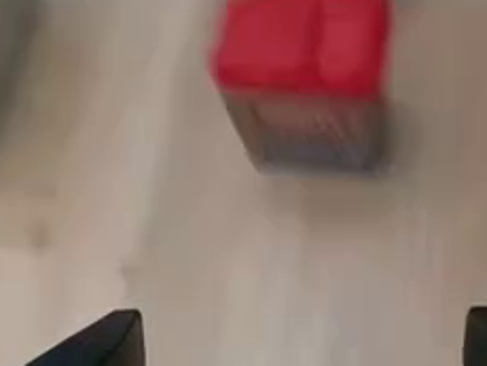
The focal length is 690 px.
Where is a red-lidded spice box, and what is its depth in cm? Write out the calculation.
Pixel: (299, 53)
Edges: (214, 76), (382, 76)
Size in pixels = 382 - 214 = 168 px
Real size: about 6.1 cm
Depth = focal length * real size / size in pixels = 690 * 6.1 / 168 = 25.1 cm
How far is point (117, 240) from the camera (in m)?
0.329
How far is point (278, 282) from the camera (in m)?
0.308
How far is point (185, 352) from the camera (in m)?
0.306
